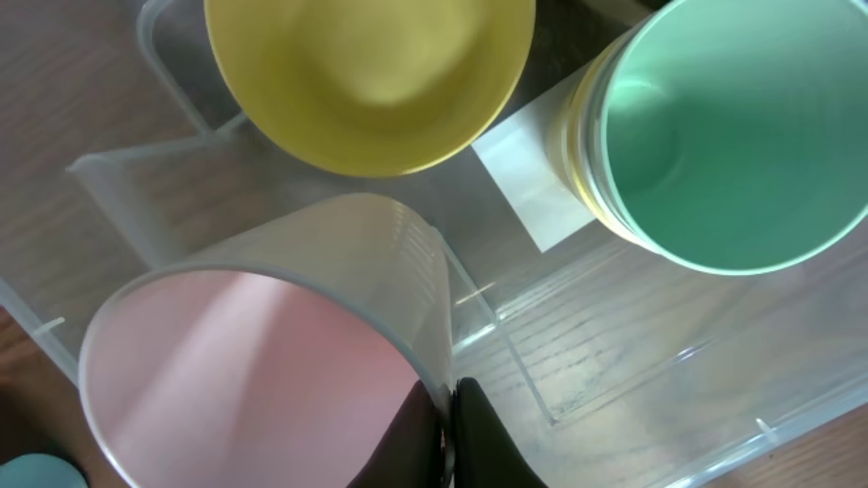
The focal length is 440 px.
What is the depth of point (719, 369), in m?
0.26
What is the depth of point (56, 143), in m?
0.24
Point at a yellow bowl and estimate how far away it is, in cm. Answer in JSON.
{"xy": [372, 82], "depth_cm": 20.8}
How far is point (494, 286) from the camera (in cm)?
25.2
